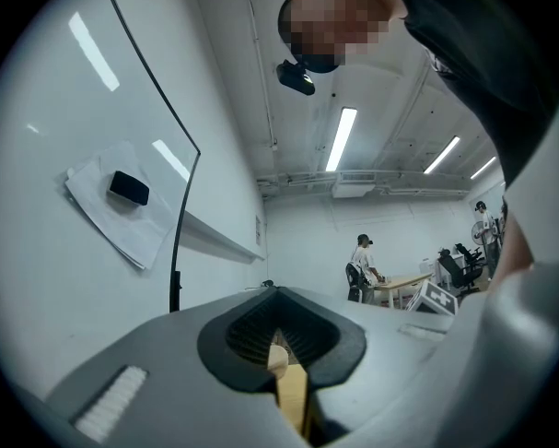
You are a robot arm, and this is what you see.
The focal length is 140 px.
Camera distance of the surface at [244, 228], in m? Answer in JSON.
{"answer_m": 1.76}
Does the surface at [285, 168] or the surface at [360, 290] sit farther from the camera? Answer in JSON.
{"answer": "surface at [285, 168]"}
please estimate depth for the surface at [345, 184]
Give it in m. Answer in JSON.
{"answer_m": 2.89}
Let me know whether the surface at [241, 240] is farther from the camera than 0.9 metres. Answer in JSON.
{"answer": true}
